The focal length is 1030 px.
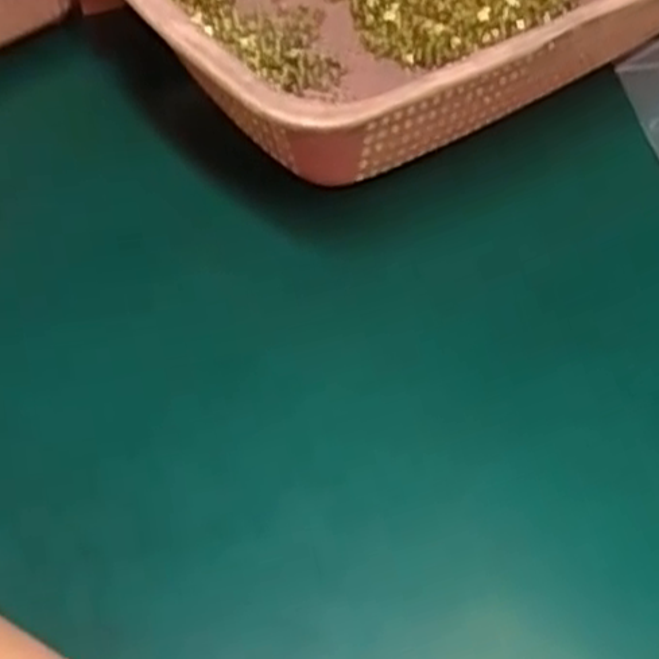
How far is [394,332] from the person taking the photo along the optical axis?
549mm

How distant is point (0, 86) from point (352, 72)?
0.725 feet

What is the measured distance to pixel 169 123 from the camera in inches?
22.61

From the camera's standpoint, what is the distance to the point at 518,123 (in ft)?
1.547

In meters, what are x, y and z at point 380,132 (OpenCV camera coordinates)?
(0.021, -0.080, 0.413)

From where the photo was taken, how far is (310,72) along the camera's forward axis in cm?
47.8

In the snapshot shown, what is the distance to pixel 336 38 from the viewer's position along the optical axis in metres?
0.498

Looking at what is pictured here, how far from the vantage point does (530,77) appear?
439 mm

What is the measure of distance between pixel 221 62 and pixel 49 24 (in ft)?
0.719

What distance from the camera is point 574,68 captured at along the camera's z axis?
46.1cm

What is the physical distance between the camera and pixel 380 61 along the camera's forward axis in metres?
0.493

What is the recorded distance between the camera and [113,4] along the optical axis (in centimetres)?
55.0

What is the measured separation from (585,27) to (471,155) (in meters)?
0.077

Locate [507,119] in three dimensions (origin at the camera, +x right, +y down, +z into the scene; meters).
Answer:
(0.083, -0.098, 0.470)

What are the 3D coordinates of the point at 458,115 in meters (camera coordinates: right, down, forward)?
(0.056, -0.092, 0.437)

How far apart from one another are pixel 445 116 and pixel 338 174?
5.2cm
